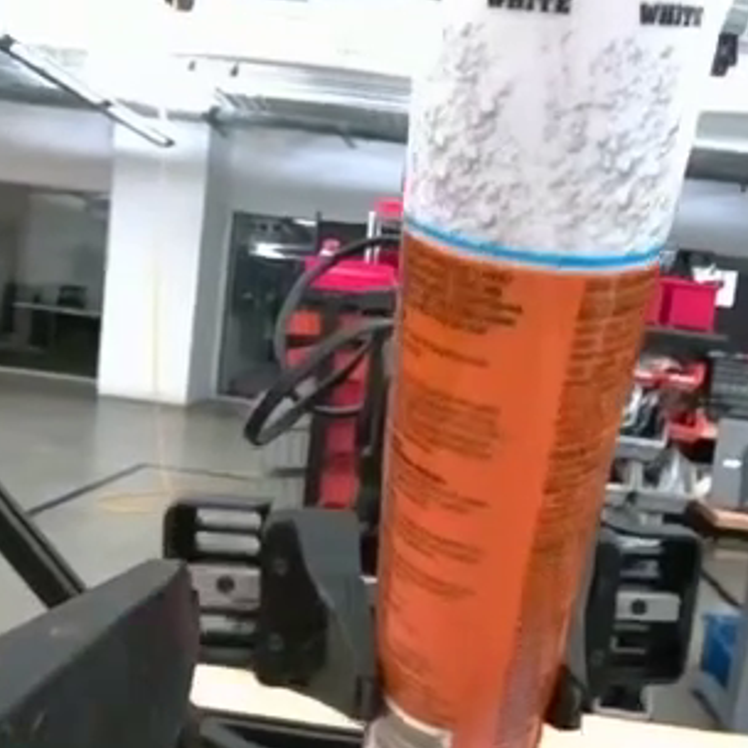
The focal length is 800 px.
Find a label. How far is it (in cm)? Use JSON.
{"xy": [520, 330], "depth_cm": 13.6}
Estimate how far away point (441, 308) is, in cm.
14.0
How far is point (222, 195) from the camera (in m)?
4.97
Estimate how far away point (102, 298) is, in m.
5.00
